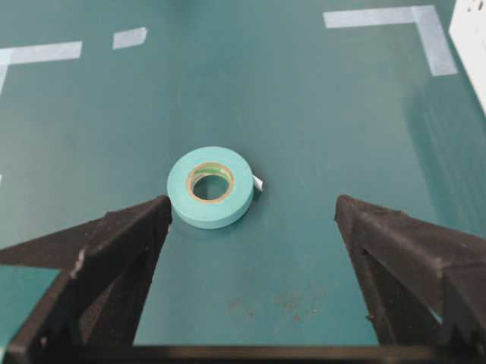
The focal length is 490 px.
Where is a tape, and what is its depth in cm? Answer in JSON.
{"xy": [209, 161], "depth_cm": 31.1}
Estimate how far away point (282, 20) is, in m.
0.387
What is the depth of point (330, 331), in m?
0.264
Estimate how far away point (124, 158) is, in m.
0.330
